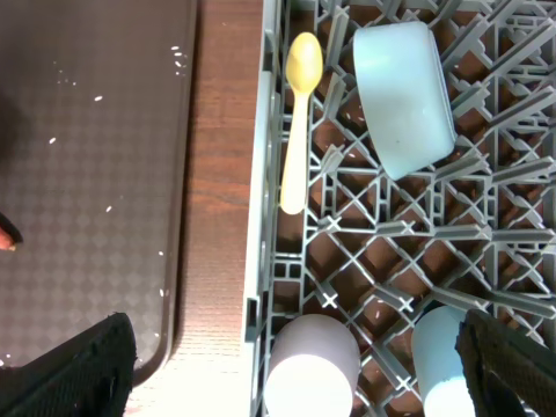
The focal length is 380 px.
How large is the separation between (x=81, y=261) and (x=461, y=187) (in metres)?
0.362

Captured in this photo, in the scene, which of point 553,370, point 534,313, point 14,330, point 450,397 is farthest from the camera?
point 14,330

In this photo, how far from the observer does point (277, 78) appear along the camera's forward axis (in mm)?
317

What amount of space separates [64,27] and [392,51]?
1.081 ft

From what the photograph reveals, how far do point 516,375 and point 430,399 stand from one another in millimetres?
208

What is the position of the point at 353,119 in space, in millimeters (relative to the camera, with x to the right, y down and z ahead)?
(73, -85, 357)

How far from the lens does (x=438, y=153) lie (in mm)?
261

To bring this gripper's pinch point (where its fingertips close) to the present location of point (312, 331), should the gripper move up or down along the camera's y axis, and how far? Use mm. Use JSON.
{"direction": "down", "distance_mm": 59}

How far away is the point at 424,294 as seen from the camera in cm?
34.4

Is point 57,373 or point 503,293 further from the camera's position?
point 503,293

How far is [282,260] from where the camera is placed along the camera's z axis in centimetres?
33.9

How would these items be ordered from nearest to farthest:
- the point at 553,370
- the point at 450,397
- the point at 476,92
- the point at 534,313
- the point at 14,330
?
the point at 553,370 → the point at 450,397 → the point at 476,92 → the point at 534,313 → the point at 14,330

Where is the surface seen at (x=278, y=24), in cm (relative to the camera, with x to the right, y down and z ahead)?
(0.1, -14.3, 29.0)

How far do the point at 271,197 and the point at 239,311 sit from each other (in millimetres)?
118

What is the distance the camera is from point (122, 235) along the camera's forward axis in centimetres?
35.8

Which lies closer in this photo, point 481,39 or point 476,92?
point 476,92

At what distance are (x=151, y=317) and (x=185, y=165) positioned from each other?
0.147 meters

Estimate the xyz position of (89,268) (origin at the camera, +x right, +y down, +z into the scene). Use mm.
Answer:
(-176, 56, 357)

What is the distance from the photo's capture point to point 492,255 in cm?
33.3

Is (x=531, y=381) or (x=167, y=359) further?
(x=167, y=359)

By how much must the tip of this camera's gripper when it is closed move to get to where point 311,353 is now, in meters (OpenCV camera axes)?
(0.019, 0.062, 0.155)

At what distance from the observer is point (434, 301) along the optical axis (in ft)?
1.104

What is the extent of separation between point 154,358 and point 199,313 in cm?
5.7

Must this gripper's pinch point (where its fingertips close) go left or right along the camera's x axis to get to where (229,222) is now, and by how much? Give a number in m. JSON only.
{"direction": "left", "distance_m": 0.048}

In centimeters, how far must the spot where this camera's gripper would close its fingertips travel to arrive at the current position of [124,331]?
4.0

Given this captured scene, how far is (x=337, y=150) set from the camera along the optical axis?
26.9 centimetres

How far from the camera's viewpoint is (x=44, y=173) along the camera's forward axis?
36.6 centimetres
